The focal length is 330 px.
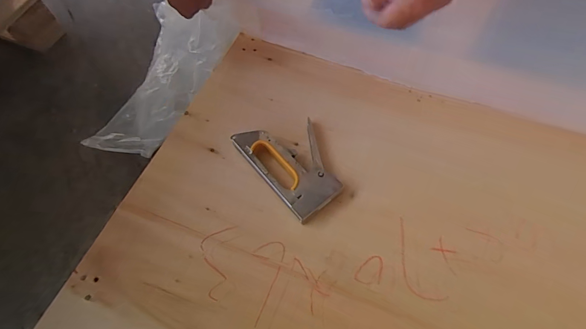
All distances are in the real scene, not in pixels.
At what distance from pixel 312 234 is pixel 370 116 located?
8.57 inches

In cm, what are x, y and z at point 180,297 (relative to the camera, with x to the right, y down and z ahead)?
(-15.0, 17.6, 44.3)

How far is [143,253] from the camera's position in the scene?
0.475 meters

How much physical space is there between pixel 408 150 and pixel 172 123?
1.438 ft

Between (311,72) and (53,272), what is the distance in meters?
0.572

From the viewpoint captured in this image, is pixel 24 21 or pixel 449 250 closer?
pixel 449 250

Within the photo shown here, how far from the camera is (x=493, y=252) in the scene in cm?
44.9

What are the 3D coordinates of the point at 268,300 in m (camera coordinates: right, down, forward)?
(-0.032, 0.176, 0.433)

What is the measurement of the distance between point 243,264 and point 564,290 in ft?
1.362

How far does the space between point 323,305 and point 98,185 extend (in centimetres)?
48.6

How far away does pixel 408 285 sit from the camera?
1.421 ft

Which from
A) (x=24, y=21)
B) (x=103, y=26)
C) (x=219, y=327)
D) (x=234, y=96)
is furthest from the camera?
(x=103, y=26)

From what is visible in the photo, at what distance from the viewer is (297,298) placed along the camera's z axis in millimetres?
431

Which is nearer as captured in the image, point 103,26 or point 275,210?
point 275,210

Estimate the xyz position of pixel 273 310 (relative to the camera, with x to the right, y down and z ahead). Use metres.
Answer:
(-0.025, 0.186, 0.427)

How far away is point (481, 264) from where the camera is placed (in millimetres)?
443

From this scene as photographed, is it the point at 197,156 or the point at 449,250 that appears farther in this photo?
the point at 197,156

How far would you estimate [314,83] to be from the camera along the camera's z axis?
579 mm

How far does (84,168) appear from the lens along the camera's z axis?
25.49 inches

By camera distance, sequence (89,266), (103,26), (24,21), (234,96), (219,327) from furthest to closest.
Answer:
(103,26)
(24,21)
(234,96)
(89,266)
(219,327)

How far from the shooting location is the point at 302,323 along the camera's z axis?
417mm

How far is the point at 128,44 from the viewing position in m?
0.865

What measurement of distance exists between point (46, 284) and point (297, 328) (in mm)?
460
